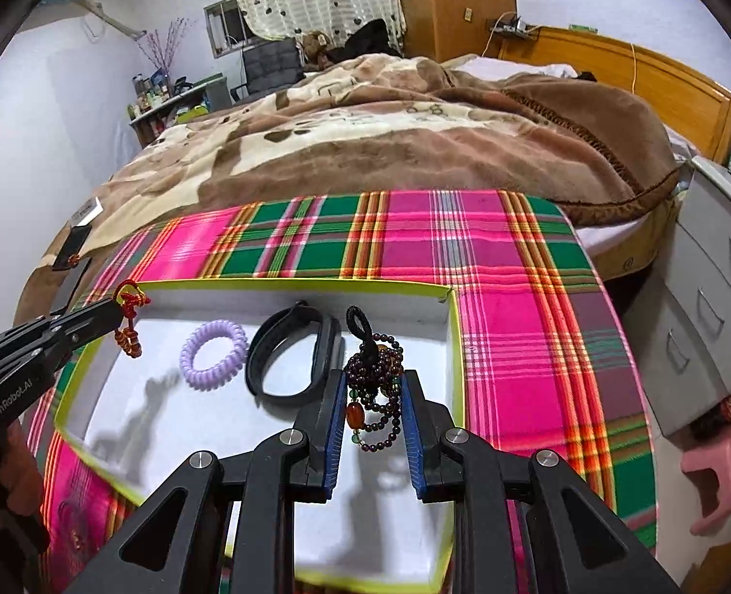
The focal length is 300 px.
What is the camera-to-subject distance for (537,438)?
126 millimetres

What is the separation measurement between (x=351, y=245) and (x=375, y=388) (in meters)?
0.15

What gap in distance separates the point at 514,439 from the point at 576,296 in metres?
0.12

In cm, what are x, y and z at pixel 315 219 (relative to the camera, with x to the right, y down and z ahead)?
(-4.8, -7.5, 27.9)

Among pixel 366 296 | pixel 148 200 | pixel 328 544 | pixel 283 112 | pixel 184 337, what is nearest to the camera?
pixel 328 544

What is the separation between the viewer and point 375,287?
17.1 centimetres

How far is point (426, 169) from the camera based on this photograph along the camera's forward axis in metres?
0.45

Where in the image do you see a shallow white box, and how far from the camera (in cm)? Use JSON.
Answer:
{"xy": [450, 338], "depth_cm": 15.6}

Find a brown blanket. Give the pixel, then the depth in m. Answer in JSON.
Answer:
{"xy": [372, 139], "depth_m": 0.542}

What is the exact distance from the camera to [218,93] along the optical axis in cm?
171.2

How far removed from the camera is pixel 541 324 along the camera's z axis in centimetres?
17.1

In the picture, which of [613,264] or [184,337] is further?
[613,264]

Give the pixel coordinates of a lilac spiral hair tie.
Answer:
[213, 347]

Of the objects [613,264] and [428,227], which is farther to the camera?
[613,264]

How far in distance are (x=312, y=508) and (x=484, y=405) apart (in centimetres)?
10.5

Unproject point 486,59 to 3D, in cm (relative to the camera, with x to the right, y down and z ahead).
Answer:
(61.0, -122.3, 107.8)

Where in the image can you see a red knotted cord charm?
[129, 299]

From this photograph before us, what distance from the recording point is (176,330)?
20.8 centimetres

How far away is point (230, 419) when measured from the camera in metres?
0.15

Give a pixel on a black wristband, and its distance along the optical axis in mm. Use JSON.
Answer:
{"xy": [295, 357], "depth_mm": 179}

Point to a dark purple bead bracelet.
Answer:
[378,367]

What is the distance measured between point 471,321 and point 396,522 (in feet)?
0.42

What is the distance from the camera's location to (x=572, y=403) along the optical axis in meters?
0.13
